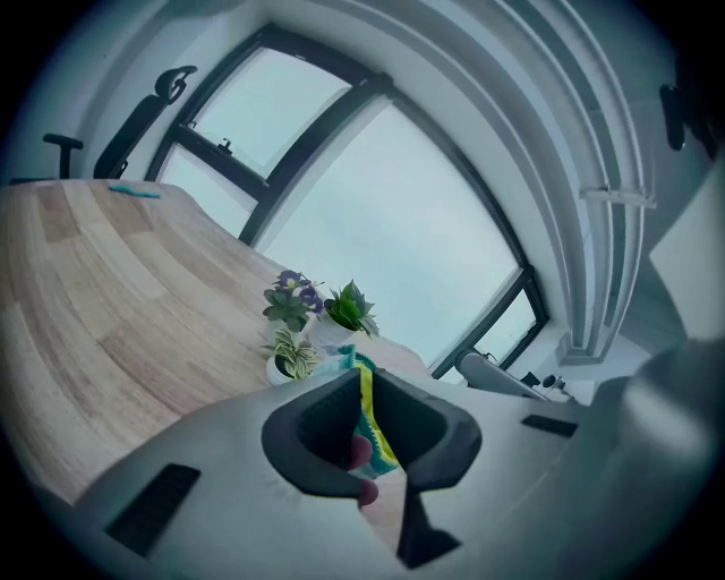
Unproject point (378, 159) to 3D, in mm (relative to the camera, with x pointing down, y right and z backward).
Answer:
(-696, 71, -794)

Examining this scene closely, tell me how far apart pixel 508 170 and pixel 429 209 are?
0.484 meters

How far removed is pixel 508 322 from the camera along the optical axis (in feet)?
4.233

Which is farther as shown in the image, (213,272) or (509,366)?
(509,366)

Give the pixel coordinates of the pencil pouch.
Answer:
[376,441]

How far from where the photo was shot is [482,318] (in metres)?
1.231

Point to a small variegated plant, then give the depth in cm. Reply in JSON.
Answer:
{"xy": [293, 352], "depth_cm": 23.7}

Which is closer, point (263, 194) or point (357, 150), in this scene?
point (263, 194)

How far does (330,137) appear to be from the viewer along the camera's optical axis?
2.175ft

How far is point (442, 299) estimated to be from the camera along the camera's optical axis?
115.5cm

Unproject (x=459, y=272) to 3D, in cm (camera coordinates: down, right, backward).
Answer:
(-10.7, 65.0, -109.8)

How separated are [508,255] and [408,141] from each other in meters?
1.100

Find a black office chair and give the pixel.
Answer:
[170,82]

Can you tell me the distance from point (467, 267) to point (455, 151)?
2.473 feet

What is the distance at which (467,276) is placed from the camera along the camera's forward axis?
1.118m

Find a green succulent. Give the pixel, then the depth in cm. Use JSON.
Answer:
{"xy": [350, 308], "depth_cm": 35.8}

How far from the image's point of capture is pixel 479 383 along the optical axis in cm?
12.3

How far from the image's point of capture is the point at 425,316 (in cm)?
118.4

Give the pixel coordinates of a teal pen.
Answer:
(136, 194)

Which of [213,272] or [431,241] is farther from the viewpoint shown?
[431,241]

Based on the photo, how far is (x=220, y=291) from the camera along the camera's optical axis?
0.965 feet

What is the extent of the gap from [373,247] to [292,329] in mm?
782

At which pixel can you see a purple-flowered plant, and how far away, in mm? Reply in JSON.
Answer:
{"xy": [288, 296], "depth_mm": 260}
